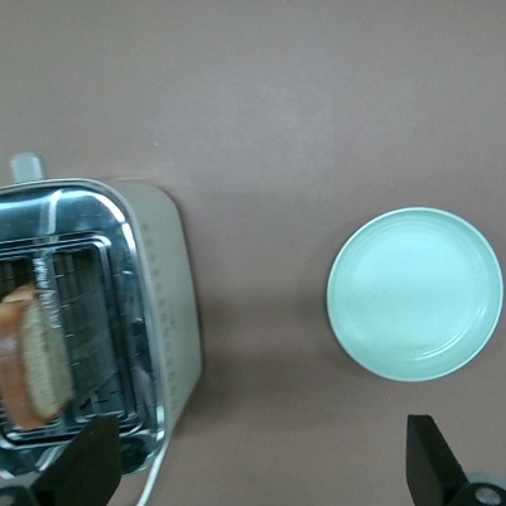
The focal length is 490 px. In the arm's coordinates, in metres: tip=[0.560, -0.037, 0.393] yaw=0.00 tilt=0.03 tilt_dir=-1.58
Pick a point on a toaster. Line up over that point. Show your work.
Toaster: at (99, 247)
Spot straight below the gripper: (286, 253)
Offset right in the picture: about -0.141 m
Offset up in the picture: about 0.034 m
Picture right, in the arm's axes = (cos(yaw), sin(yaw)) = (cos(0.00), sin(0.00)) = (1.000, 0.000)
Picture up, in the arm's axes = (-sin(yaw), cos(yaw)) = (0.000, 1.000)
Move = offset right * picture right + offset up * picture up = -0.141 * (1.000, 0.000) + 0.034 * (0.000, 1.000) = (-0.141, 0.034) m
New position = tip + move = (0.560, -0.037) + (-0.141, 0.034) = (0.419, -0.003) m
Length of the move = sqrt((-0.141)^2 + 0.034^2) = 0.145 m
Lined up to begin with (within 0.02 m)? 0.145 >= 0.02, so no
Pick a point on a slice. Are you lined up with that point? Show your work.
Slice: at (29, 361)
Spot straight below the gripper: (286, 253)
Offset right in the picture: about -0.184 m
Offset up in the picture: about -0.044 m
Picture right, in the arm's axes = (cos(yaw), sin(yaw)) = (cos(0.00), sin(0.00)) = (1.000, 0.000)
Picture up, in the arm's axes = (-sin(yaw), cos(yaw)) = (0.000, 1.000)
Move = offset right * picture right + offset up * picture up = -0.184 * (1.000, 0.000) + (-0.044) * (0.000, 1.000) = (-0.184, -0.044) m
New position = tip + move = (0.560, -0.037) + (-0.184, -0.044) = (0.376, -0.081) m
Length of the move = sqrt((-0.184)^2 + (-0.044)^2) = 0.189 m
Lined up (within 0.02 m)? 0.189 >= 0.02, so no
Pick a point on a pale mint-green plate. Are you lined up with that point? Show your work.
Pale mint-green plate: at (415, 292)
Spot straight below the gripper: (286, 253)
Offset right in the picture: about 0.148 m
Offset up in the picture: about -0.048 m
Picture right, in the arm's axes = (cos(yaw), sin(yaw)) = (cos(0.00), sin(0.00)) = (1.000, 0.000)
Picture up, in the arm's axes = (-sin(yaw), cos(yaw)) = (0.000, 1.000)
Move = offset right * picture right + offset up * picture up = 0.148 * (1.000, 0.000) + (-0.048) * (0.000, 1.000) = (0.148, -0.048) m
New position = tip + move = (0.560, -0.037) + (0.148, -0.048) = (0.708, -0.085) m
Length of the move = sqrt(0.148^2 + (-0.048)^2) = 0.156 m
Lined up (within 0.02 m)? 0.156 >= 0.02, so no
